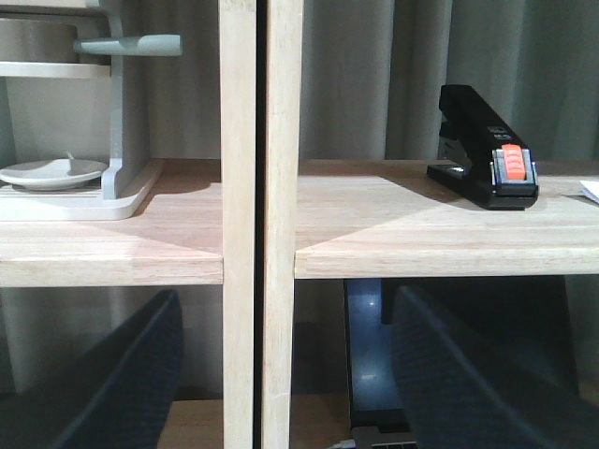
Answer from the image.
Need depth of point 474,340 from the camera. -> ~92mm.
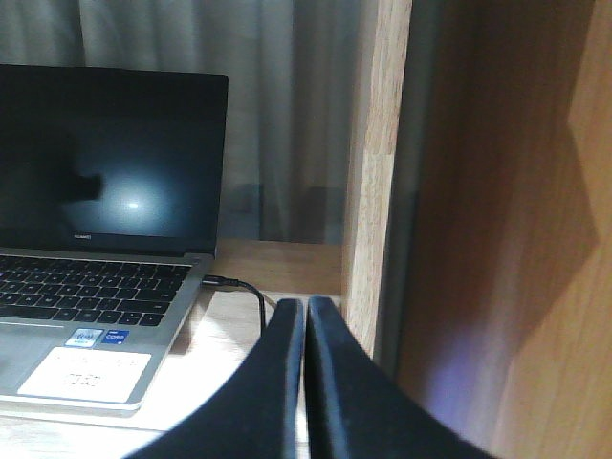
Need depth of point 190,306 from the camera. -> ~450mm.
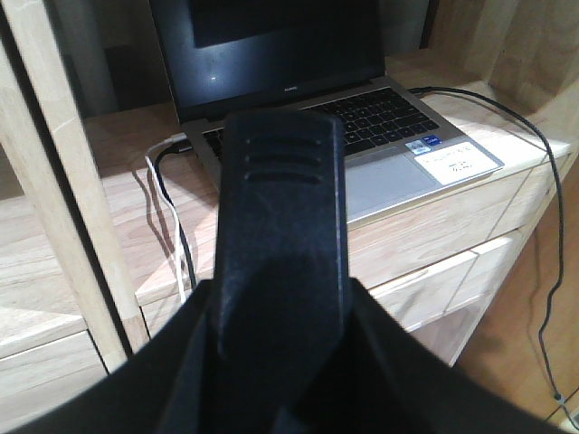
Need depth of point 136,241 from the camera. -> ~421mm.
